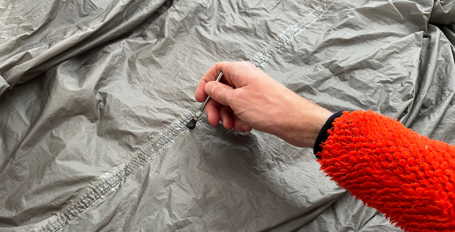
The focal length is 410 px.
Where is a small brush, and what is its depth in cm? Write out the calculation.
Location: (200, 109)
Edge pixels: (189, 128), (222, 72)
Apparent size = √((222 − 189)² + (128 − 72)²) = 65 px
Real size ≈ 9.5 cm
Depth = focal length × real size ÷ apparent size = 410 × 9.5 ÷ 65 = 59.9 cm
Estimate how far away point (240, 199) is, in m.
0.55
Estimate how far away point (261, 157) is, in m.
0.58
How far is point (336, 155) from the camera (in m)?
0.50
